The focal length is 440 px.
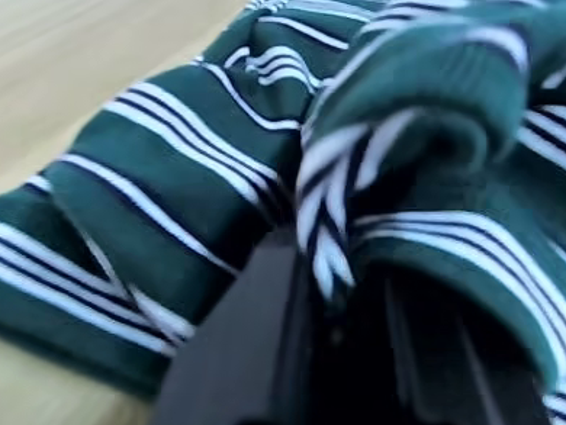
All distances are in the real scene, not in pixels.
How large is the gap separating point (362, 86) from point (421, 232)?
0.03m

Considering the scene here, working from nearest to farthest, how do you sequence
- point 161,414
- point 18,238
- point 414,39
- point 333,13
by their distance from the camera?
point 161,414 → point 414,39 → point 18,238 → point 333,13

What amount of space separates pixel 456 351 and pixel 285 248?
0.03 meters

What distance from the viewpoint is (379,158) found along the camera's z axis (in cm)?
7.1

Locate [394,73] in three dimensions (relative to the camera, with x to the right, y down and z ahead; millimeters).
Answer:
(18, -22, 70)

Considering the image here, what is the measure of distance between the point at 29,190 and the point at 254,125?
5.2 centimetres

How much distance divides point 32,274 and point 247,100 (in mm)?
63

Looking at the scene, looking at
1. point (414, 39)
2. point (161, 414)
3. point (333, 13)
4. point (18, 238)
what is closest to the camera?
point (161, 414)

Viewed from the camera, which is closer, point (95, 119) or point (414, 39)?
point (414, 39)

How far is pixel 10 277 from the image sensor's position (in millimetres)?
93

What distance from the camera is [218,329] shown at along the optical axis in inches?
2.43

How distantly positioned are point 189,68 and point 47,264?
6.1cm

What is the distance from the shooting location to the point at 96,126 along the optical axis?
0.11 m

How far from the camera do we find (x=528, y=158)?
7.4cm

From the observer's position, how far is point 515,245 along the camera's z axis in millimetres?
68

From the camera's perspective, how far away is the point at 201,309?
0.09 m

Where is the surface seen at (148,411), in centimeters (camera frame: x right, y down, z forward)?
(-2.6, 3.9, 8.7)

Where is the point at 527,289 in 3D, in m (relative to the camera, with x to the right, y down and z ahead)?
(0.038, 0.012, 0.066)

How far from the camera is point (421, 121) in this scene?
6.8 cm

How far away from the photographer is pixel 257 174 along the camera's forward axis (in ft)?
0.34

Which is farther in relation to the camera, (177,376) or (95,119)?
(95,119)

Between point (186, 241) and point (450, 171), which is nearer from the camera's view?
point (450, 171)

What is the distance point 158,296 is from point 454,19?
0.08 meters
